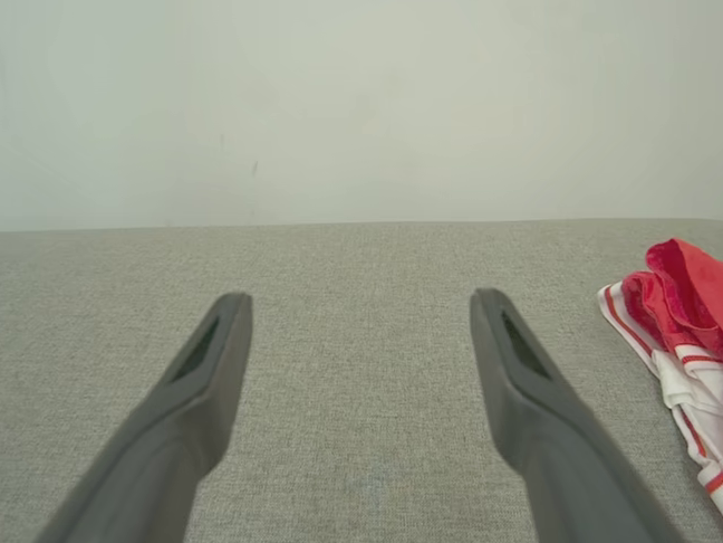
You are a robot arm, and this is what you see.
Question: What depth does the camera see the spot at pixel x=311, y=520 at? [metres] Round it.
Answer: The spot at pixel x=311, y=520 sits about 0.23 metres away.

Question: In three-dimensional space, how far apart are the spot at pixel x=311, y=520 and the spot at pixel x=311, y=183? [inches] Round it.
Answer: Approximately 19 inches.

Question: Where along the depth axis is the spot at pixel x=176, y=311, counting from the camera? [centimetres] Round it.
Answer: It's about 35 centimetres away.

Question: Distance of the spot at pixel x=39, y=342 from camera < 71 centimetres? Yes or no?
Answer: yes

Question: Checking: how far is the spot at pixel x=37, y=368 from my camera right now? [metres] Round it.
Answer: The camera is 0.31 metres from the spot at pixel x=37, y=368.

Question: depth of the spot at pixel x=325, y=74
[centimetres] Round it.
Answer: Maybe 58 centimetres.

